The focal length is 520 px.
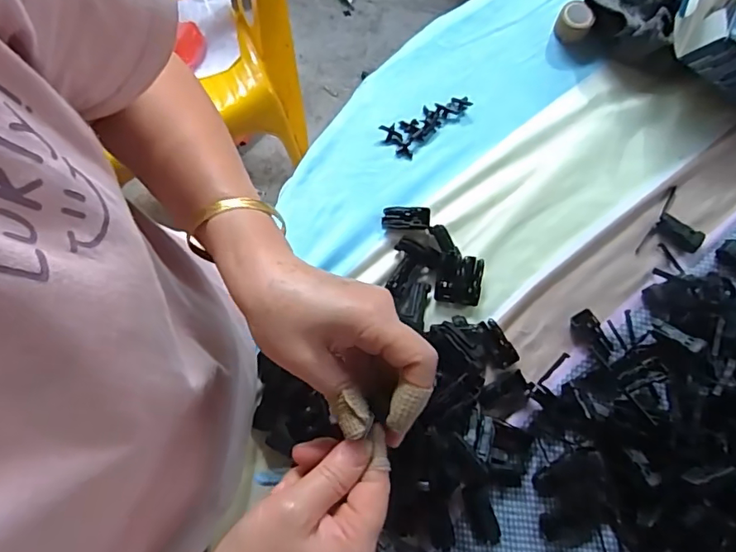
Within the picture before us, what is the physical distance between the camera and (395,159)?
1.817 feet

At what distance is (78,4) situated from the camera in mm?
218

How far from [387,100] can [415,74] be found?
0.05 meters

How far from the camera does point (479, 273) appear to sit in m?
0.50

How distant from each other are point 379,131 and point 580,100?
0.23 metres

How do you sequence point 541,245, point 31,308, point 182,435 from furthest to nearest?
point 541,245 > point 182,435 > point 31,308

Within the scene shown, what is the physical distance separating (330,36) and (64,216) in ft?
5.18

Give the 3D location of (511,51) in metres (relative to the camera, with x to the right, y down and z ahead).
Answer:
(0.162, -0.253, 0.586)

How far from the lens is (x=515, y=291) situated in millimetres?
510

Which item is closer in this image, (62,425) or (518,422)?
(62,425)

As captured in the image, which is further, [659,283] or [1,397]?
[659,283]

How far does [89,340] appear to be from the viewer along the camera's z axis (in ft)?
0.65

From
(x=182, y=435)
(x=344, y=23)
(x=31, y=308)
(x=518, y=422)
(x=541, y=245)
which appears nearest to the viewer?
(x=31, y=308)

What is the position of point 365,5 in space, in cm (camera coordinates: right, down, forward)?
(-0.7, -85.8, 164.9)

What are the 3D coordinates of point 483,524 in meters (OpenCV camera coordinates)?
(0.101, 0.218, 0.457)

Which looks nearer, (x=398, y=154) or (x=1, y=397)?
(x=1, y=397)

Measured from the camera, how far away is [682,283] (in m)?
0.51

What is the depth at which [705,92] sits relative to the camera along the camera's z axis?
575 mm

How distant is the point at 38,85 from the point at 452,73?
460 millimetres

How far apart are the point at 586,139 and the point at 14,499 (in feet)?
1.86

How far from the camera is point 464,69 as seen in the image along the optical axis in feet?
1.90

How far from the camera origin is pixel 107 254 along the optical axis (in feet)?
0.71

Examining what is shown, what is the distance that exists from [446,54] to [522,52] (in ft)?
0.28
